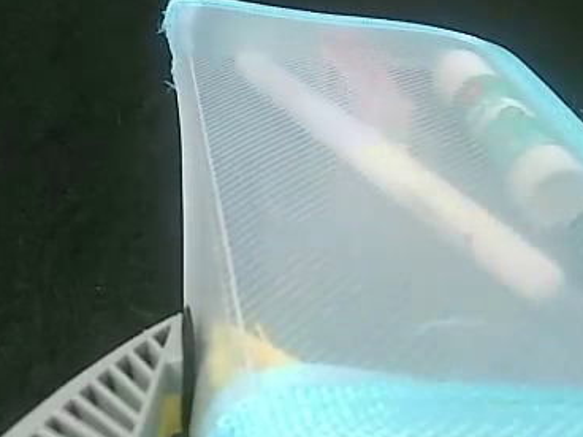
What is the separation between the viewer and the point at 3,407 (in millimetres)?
218

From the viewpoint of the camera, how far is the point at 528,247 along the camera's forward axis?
24.2 cm

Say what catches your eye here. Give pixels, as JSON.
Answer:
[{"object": "pouch", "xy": [412, 265]}]

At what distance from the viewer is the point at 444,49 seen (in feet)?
0.950

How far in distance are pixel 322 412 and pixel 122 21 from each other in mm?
236

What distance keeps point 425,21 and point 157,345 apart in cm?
22.3

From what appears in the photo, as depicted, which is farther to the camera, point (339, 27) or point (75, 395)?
point (339, 27)

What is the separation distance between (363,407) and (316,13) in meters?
0.225

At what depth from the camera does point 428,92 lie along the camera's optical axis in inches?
10.83

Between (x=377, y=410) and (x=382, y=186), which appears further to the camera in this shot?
(x=382, y=186)

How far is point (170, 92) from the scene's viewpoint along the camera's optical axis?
276mm

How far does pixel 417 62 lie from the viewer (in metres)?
0.282

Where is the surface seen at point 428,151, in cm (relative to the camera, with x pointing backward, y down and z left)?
(-26.1, -2.4, -4.9)

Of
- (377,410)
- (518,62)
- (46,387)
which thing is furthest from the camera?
(518,62)

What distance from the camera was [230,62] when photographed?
273 millimetres

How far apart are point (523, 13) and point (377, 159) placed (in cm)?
11.3

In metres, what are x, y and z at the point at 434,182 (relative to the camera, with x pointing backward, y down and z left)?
(-0.254, -0.012, -0.050)

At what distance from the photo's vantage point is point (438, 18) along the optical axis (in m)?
0.310
